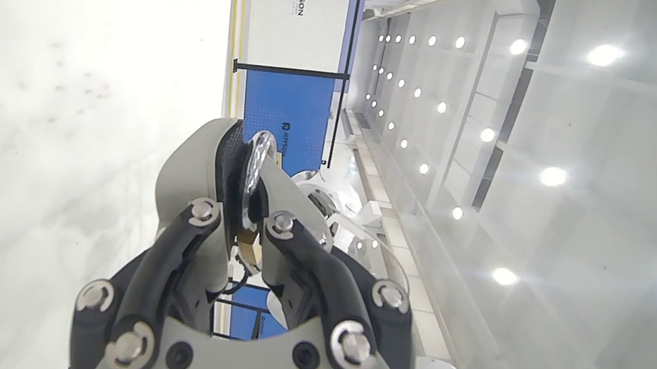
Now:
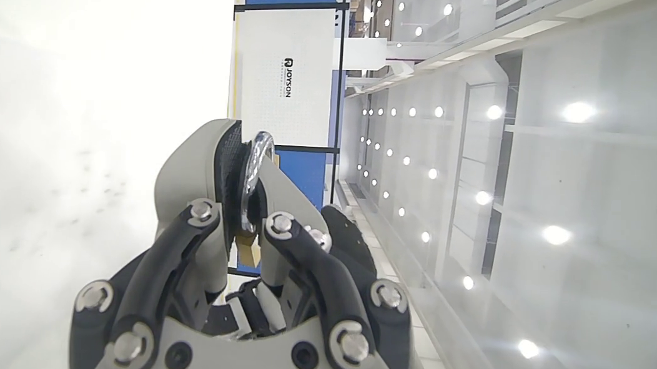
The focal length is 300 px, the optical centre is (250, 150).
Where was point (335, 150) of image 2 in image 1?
[344, 76]
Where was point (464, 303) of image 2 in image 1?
[451, 230]
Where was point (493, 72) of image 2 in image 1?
[525, 2]
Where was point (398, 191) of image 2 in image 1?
[403, 123]
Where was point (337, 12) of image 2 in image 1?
out of view
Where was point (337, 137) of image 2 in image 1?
[349, 63]
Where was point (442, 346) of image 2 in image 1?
[423, 266]
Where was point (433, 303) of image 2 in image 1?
[421, 228]
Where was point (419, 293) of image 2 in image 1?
[409, 218]
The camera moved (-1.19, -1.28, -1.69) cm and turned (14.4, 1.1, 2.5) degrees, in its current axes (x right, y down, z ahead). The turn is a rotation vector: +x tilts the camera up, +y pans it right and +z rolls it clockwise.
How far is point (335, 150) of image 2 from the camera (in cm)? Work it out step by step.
In image 1: (344, 76)
Lens distortion: small
Without the rotation = (344, 76) rotated by (-14.4, -1.1, -2.5) degrees = (333, 149)
Parallax in x = 333 - 335 = -2 px, too small to triangulate
Estimated depth: about 300.4 cm
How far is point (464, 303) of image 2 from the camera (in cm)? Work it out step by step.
In image 1: (451, 230)
Lens distortion: too large to triangulate
Estimated depth: about 777.4 cm
